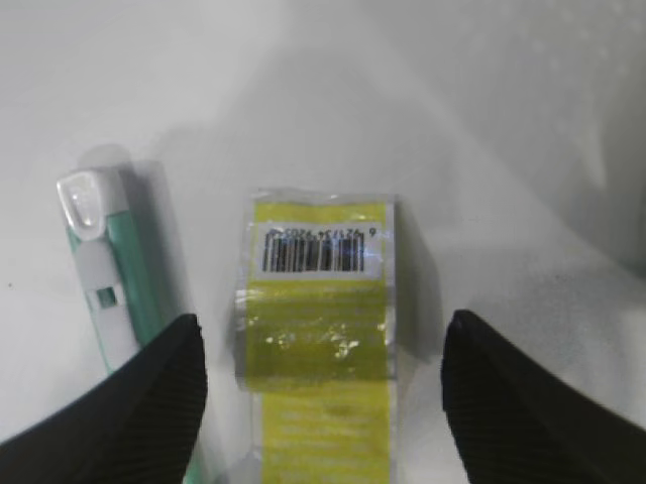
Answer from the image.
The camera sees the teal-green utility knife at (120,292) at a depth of 12.1 cm.
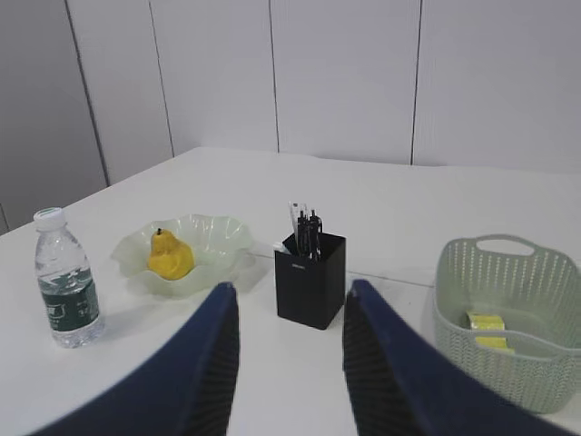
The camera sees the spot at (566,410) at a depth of 44.9 cm.
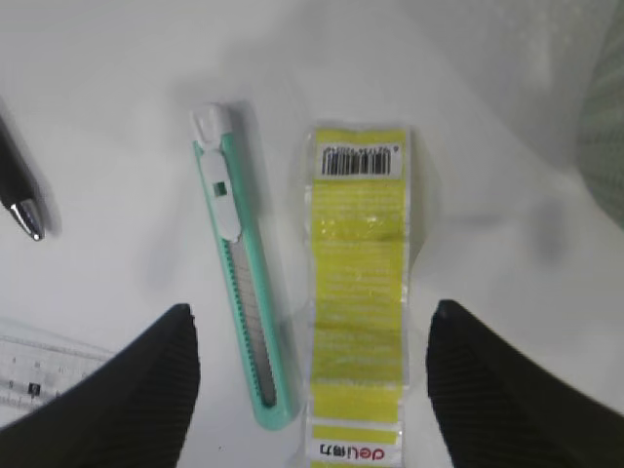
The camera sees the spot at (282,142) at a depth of 18.6 cm.
